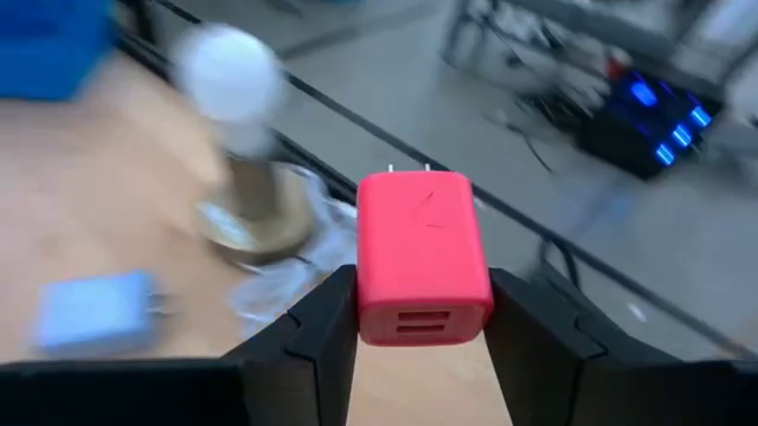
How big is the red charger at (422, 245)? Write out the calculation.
Physical size ≈ 4.5 cm
Endpoints: (420, 172), (427, 345)
Size in the image = √((427 − 420)² + (345 − 172)²) = 173 px
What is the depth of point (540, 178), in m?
1.774
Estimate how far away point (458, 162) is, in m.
1.758
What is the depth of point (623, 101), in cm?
186.6
